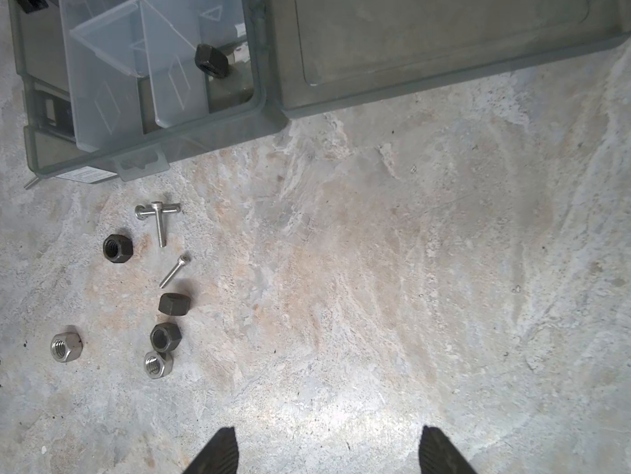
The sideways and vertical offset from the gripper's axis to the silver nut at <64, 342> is 24.1 cm left and 9.4 cm down.
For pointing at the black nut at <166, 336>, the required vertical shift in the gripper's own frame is down.
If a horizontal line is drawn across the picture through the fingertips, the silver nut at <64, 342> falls above it.
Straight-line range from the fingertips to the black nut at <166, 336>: 21.6 cm.
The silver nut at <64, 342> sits 30.6 cm from the gripper's fingertips.
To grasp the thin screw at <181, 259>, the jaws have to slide left.
